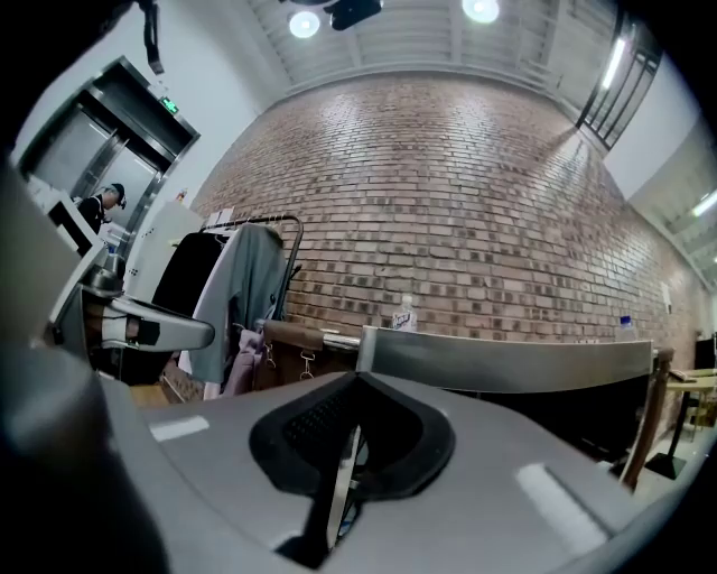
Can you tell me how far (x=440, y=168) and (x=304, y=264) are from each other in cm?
103.3

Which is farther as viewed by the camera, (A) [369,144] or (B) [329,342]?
(A) [369,144]

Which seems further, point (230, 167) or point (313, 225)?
point (230, 167)

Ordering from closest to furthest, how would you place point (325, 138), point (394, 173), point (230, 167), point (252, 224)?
point (252, 224)
point (394, 173)
point (325, 138)
point (230, 167)

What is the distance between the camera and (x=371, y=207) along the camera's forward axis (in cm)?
90.2

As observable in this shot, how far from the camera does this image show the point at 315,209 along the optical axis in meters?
0.993

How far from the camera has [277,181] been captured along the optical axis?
119.9cm

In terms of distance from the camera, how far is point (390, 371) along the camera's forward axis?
236mm

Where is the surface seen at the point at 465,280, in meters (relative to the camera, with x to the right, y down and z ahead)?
(0.470, -0.024, 0.688)

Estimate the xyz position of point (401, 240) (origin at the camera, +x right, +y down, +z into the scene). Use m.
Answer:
(0.202, -0.226, 0.808)

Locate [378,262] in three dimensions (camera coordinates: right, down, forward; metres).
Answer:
(0.083, -0.111, 0.801)

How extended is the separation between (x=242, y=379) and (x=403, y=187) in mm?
1173

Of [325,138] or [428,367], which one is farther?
[325,138]

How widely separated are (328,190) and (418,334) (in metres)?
1.092

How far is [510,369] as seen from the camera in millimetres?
184

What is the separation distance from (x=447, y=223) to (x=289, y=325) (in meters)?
0.846

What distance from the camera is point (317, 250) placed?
898 mm

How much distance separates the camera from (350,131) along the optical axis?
1.218 metres

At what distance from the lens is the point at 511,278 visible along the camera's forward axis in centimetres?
63.8

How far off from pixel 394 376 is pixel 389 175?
1109 mm

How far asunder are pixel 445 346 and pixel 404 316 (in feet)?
0.863

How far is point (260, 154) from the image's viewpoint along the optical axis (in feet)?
4.901

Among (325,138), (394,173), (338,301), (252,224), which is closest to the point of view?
(252,224)
